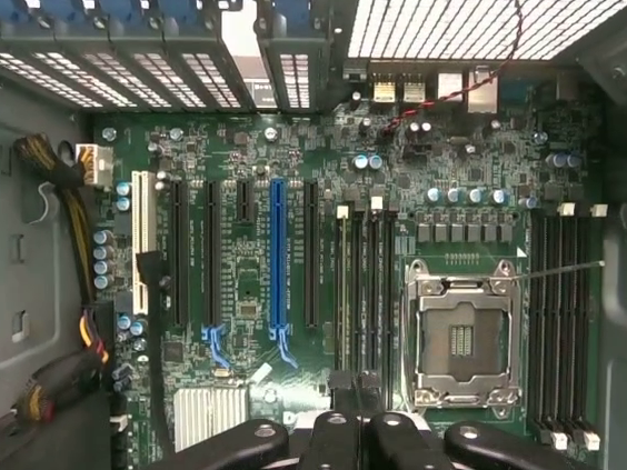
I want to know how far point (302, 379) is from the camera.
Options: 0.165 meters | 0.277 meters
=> 0.277 meters
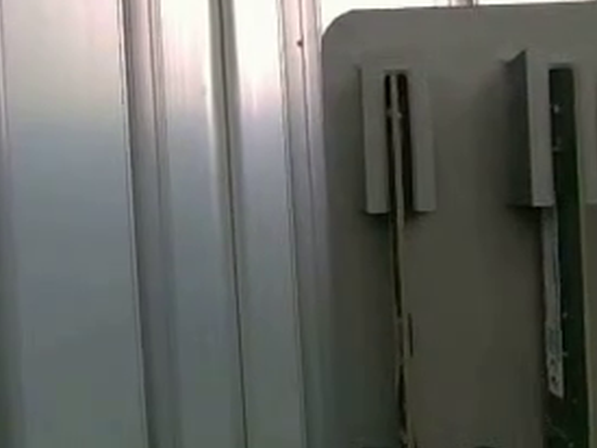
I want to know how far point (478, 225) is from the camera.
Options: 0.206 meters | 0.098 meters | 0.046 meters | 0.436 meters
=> 0.206 meters
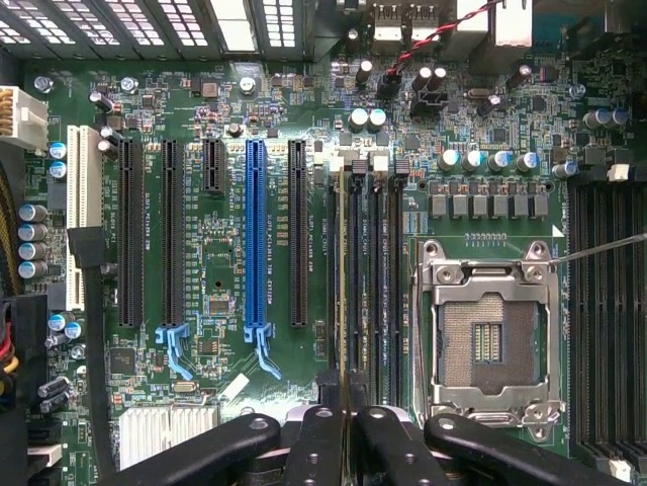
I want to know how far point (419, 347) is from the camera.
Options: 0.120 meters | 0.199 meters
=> 0.199 meters
